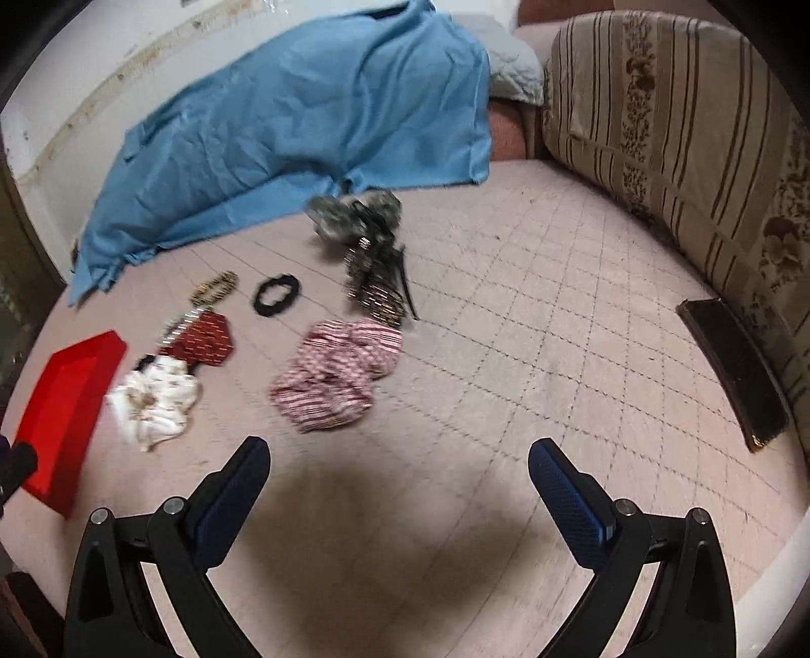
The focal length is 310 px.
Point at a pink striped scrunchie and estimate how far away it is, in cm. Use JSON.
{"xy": [324, 389], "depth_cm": 18.1}
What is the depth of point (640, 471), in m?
0.13
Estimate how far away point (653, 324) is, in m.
0.20
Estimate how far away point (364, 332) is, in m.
0.20
